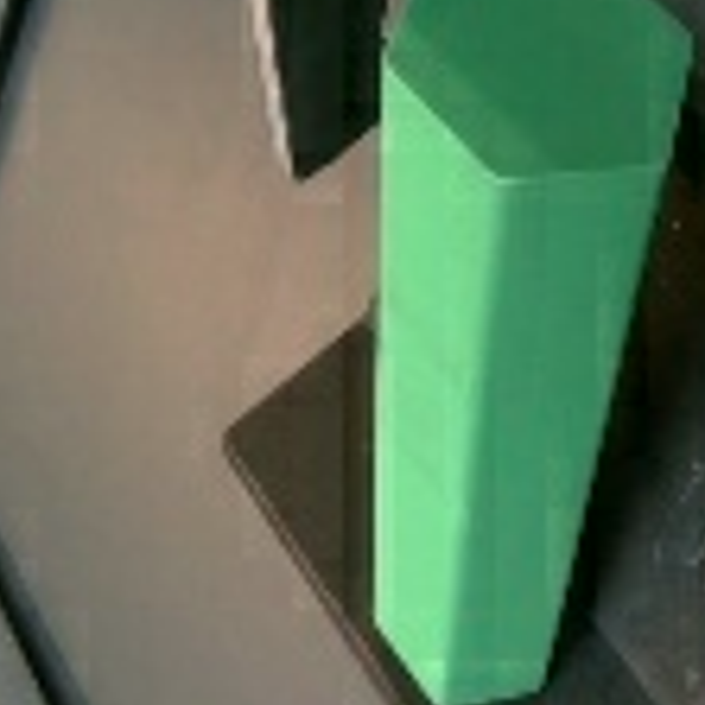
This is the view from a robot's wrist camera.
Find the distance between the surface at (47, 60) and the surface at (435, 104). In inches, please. About 9.2 inches
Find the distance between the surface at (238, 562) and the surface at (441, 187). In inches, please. About 6.6 inches
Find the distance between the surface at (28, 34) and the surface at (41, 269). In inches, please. About 2.2 inches
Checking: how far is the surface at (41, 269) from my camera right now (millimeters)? About 330 millimeters
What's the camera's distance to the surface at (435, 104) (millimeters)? About 121 millimeters
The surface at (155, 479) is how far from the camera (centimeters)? About 29.7 centimeters
